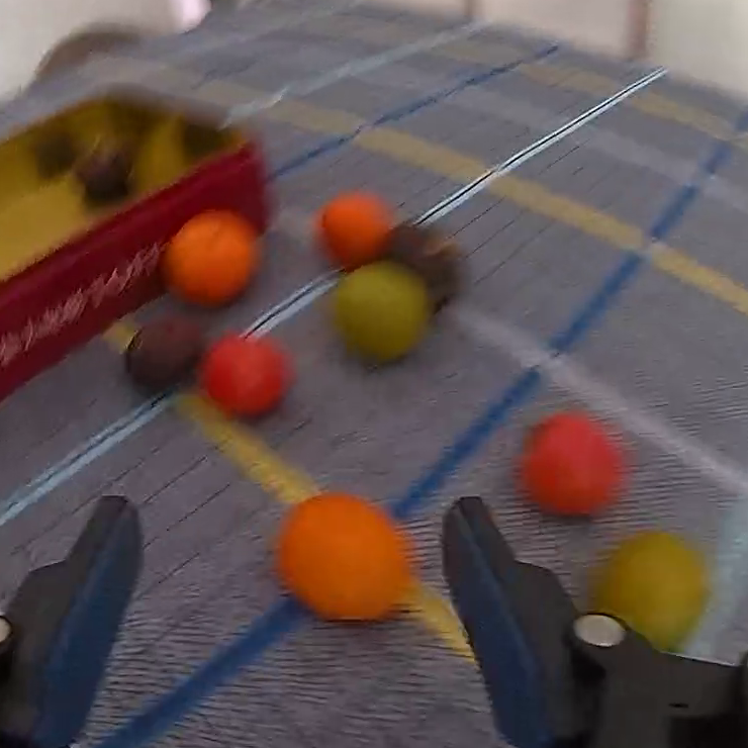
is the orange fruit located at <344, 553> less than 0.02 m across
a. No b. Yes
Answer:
a.
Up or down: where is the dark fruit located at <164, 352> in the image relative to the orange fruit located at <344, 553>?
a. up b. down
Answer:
a.
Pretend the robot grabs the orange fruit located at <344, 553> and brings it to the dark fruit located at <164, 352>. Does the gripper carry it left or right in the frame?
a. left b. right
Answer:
a.
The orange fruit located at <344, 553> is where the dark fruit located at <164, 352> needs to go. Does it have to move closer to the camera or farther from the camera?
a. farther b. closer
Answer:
b.
